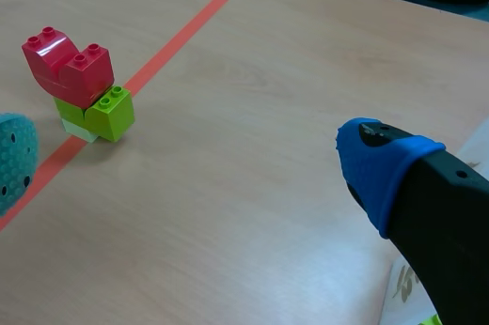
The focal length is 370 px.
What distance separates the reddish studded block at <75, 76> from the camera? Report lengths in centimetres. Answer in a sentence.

It's roughly 28.6 cm from the lens.

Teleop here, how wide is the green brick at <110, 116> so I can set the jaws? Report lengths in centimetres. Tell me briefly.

About 4.8 cm across.

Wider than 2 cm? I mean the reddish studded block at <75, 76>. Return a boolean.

true

